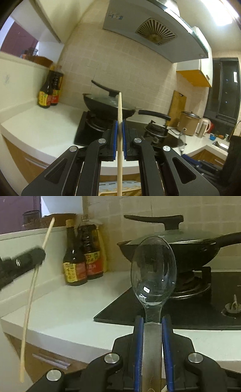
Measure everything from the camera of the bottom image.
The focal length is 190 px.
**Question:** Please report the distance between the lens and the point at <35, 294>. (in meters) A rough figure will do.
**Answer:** About 0.66 meters from the camera.

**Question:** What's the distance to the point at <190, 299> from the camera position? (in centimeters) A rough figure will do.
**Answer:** I'd estimate 47 centimeters.

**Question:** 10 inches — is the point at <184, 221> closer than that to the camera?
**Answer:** No

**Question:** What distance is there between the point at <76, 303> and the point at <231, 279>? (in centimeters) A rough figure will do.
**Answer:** Around 51 centimeters, point to point.

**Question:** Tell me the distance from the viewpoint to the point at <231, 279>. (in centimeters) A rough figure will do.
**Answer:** Maybe 55 centimeters.

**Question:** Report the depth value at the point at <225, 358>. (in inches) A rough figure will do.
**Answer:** About 9 inches.

